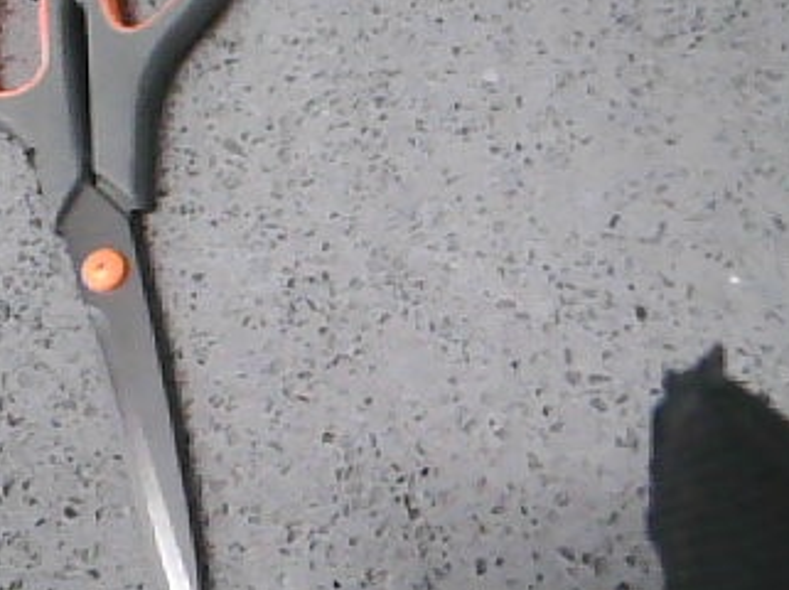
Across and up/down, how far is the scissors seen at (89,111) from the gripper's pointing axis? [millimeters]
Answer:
The gripper should go 54 millimeters to the left and 24 millimeters down.
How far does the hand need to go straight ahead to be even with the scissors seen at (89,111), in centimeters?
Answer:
Around 17.8 centimeters forward.
